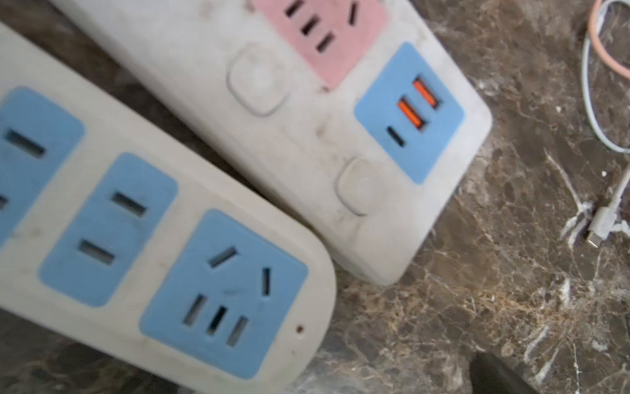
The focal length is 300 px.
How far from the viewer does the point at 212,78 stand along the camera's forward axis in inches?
3.24

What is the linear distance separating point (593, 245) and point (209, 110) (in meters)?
0.222

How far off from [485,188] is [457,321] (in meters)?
0.064

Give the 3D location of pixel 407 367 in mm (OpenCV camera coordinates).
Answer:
(42, 72, 132)

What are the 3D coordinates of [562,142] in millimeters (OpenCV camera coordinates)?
(146, -30, 172)

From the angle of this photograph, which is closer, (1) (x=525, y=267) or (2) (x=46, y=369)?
(2) (x=46, y=369)

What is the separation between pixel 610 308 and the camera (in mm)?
183

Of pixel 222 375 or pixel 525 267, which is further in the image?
pixel 525 267

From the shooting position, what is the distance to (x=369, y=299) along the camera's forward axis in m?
0.127

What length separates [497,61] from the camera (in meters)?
0.157

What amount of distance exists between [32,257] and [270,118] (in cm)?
6.3

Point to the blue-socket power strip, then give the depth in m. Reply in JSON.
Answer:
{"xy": [107, 231], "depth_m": 0.072}

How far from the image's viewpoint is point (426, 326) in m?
0.136

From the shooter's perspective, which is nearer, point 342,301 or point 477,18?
point 342,301

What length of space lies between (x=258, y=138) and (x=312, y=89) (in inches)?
0.86

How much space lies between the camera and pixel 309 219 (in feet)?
0.297

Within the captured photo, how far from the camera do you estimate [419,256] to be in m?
0.137

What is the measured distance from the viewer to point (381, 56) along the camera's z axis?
9.9 centimetres
